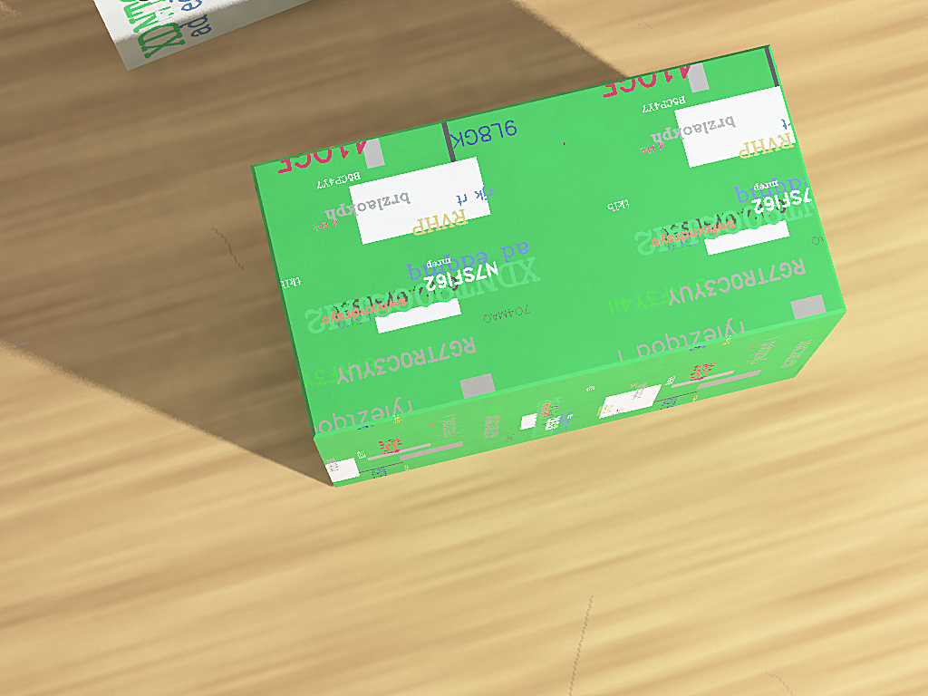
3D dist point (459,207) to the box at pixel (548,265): 2.3 cm
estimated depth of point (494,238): 46.6 cm
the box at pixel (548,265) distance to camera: 46.5 cm
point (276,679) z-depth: 52.4 cm
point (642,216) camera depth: 46.7 cm
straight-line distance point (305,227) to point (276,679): 12.2 cm
